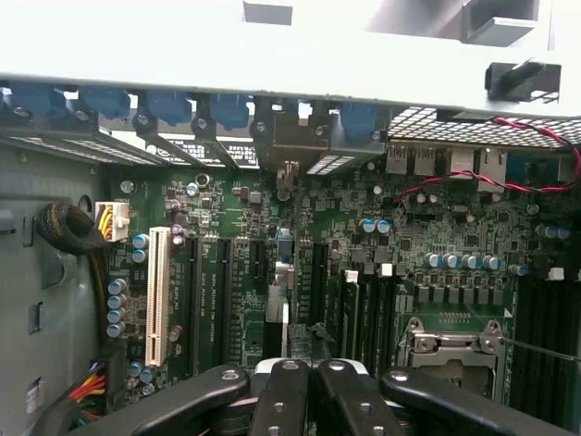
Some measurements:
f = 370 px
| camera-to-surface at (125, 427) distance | 7.6 cm |
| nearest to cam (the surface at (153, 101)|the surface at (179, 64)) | The surface at (179, 64) |
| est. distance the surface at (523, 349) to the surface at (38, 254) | 30.3 cm |
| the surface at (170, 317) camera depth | 23.5 cm |
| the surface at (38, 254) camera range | 17.4 cm |
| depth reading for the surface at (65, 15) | 8.3 cm |
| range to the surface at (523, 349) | 25.0 cm |
